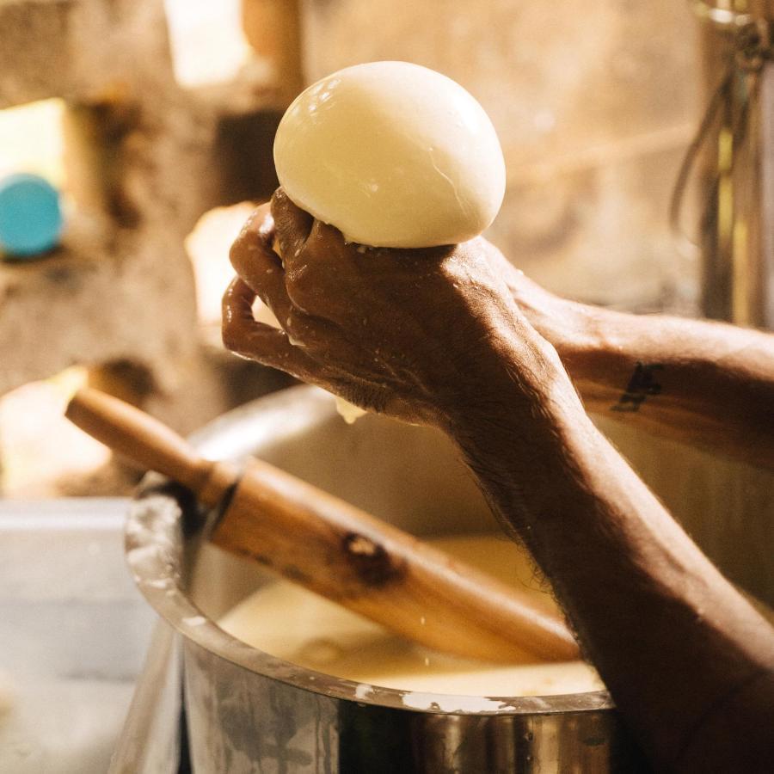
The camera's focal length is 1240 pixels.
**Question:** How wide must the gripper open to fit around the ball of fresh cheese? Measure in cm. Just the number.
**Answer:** 11.3

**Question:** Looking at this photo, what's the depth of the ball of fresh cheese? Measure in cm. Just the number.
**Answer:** 60.4

